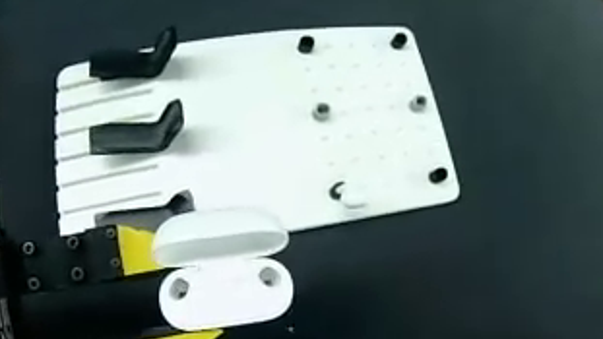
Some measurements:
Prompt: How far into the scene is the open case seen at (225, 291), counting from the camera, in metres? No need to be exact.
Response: around 0.14 metres

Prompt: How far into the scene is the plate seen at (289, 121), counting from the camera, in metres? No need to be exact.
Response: around 0.29 metres

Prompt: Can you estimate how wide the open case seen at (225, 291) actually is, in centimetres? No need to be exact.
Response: around 4 centimetres

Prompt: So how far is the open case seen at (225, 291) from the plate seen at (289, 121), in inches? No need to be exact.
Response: around 7 inches

